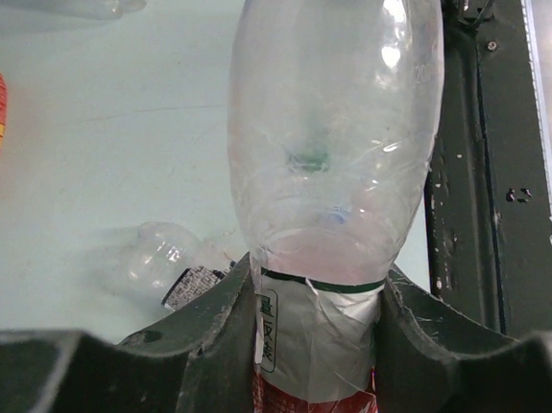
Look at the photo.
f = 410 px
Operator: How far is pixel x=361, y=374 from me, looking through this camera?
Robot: The camera is 101 millimeters from pixel x=361, y=374.
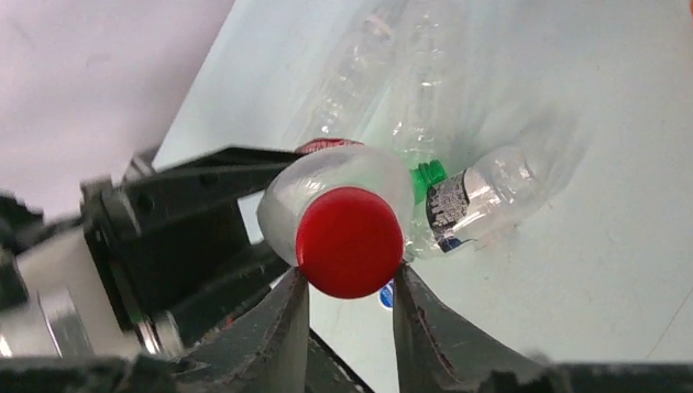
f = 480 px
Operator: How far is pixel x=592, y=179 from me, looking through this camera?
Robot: The camera is 396 millimeters from pixel x=592, y=179.
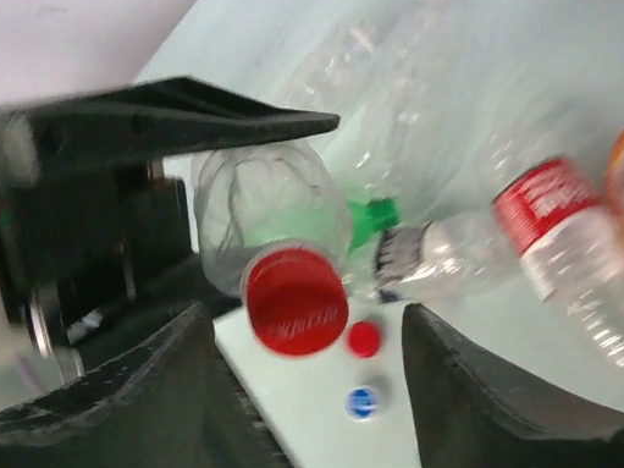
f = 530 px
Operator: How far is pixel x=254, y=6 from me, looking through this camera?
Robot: The camera is 651 millimeters from pixel x=254, y=6.
